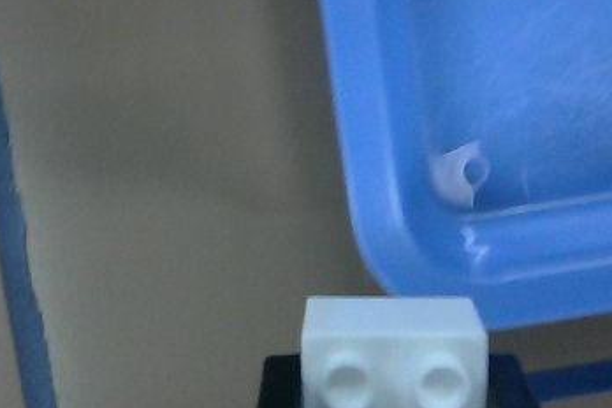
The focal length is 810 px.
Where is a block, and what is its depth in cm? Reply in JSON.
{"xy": [394, 366], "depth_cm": 14.5}
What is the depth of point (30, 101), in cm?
25.5
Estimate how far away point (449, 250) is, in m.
0.255
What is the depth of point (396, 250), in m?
0.230
